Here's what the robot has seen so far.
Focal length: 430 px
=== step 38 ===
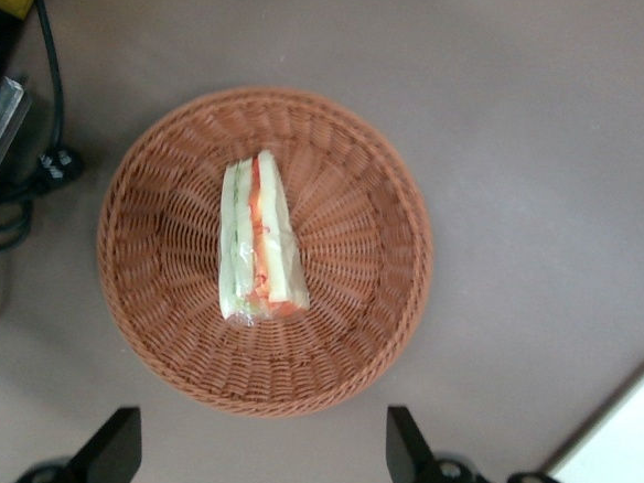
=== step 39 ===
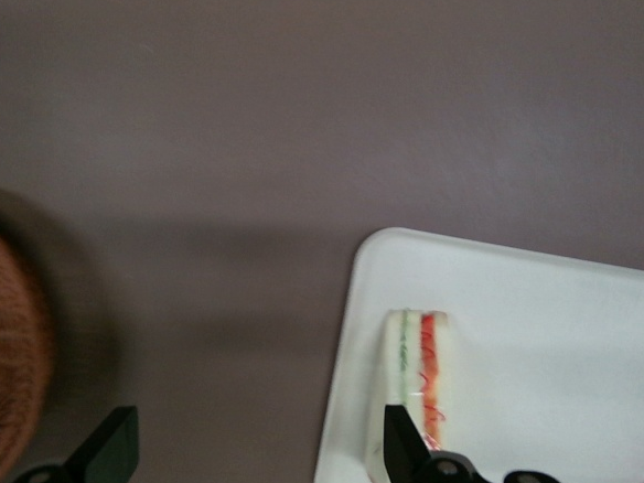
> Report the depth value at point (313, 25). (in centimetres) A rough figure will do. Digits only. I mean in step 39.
35
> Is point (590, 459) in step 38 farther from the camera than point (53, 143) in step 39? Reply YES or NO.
YES
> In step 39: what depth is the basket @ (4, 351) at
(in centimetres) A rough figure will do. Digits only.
37
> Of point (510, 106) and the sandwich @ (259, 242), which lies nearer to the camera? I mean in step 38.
sandwich @ (259, 242)
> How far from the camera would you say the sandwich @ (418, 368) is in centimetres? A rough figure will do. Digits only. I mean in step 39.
36
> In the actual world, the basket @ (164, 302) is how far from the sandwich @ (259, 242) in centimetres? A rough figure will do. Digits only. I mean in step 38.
12
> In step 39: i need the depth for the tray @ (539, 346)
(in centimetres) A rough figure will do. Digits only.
36
